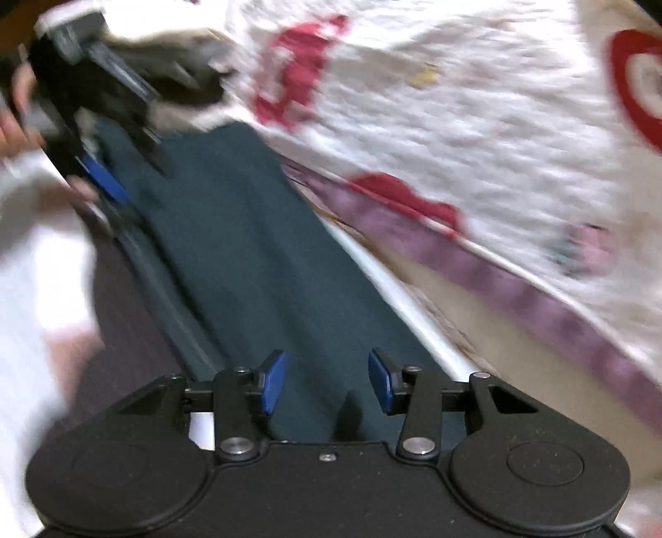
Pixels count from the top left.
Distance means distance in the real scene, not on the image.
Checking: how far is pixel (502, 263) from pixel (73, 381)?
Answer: 394mm
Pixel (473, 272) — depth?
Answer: 336mm
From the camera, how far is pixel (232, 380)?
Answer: 88mm
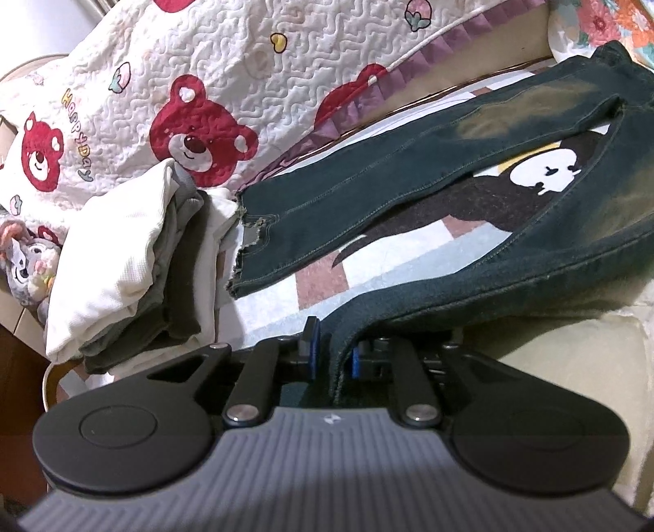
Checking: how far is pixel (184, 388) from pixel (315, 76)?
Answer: 585mm
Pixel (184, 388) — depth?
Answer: 69mm
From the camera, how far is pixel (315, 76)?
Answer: 515mm
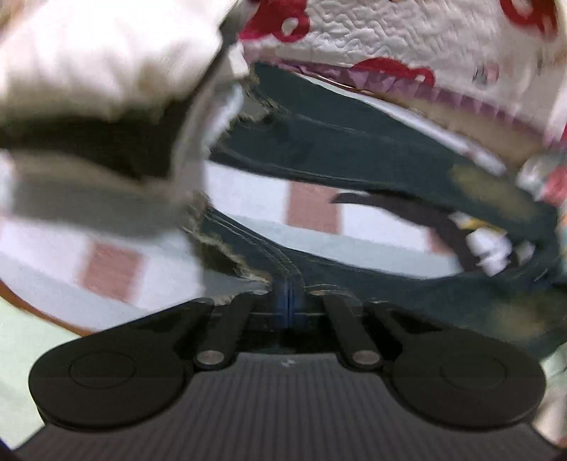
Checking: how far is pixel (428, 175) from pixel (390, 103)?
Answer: 219mm
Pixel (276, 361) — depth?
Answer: 61mm
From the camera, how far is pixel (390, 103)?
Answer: 525mm
